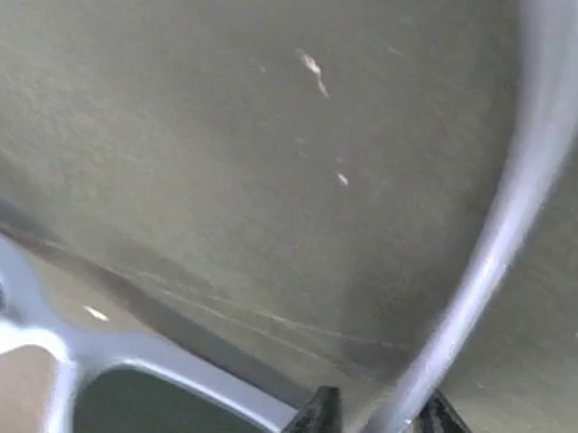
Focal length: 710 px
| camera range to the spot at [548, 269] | 11 cm |
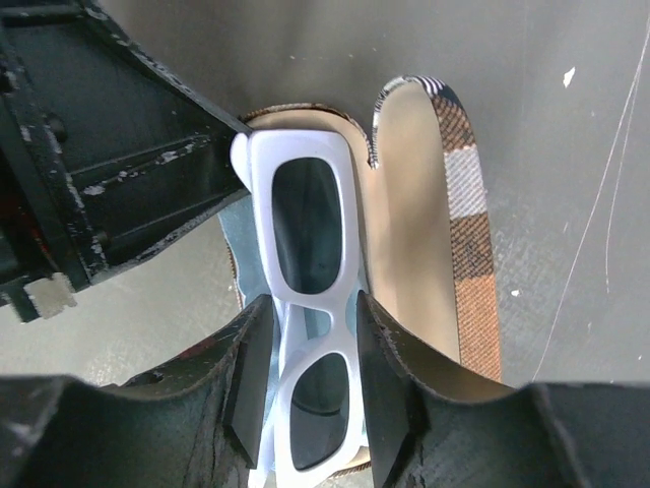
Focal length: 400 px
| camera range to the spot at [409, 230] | 14 cm |
